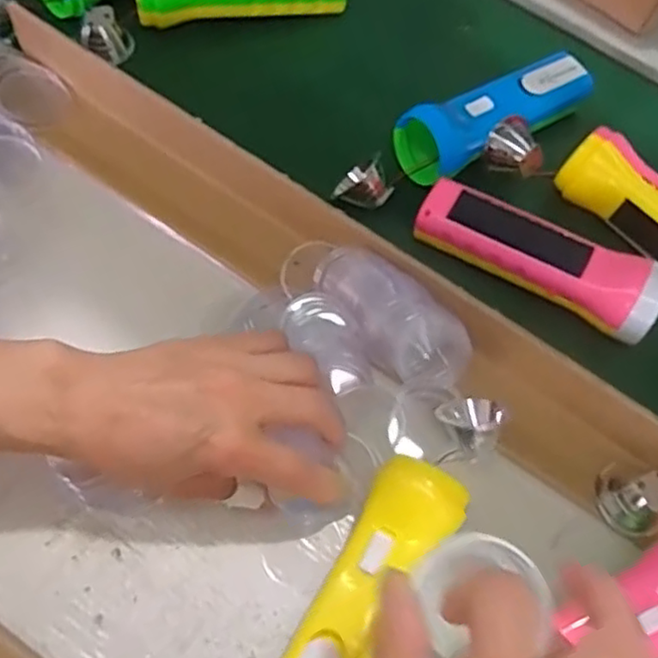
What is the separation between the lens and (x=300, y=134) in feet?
2.047

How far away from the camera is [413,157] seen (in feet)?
1.633

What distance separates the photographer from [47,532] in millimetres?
363

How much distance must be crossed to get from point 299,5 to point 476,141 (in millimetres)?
184

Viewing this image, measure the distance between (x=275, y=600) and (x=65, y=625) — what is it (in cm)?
10.8

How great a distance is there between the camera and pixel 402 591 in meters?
0.238

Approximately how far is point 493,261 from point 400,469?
16.7cm

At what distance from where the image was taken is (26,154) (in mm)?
450

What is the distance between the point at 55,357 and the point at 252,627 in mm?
171

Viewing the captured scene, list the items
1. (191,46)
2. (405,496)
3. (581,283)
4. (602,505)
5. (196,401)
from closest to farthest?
(196,401) → (405,496) → (602,505) → (581,283) → (191,46)

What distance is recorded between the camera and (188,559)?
0.361m

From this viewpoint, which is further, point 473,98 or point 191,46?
point 191,46

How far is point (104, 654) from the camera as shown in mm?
337

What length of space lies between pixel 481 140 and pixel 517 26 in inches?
6.22

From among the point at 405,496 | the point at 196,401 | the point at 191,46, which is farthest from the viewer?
the point at 191,46

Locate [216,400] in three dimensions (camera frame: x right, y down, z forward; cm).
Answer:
(-5.0, 3.3, 30.5)

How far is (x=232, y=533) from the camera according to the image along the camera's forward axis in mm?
369

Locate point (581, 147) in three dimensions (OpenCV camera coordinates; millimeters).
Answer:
(171, -122, 465)

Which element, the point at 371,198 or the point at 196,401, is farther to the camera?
the point at 371,198

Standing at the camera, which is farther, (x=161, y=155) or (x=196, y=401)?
(x=161, y=155)

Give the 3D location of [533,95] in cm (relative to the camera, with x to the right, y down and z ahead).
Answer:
(14.8, -16.7, 49.7)

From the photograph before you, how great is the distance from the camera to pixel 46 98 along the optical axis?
472mm

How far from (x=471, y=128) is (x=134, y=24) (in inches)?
10.25
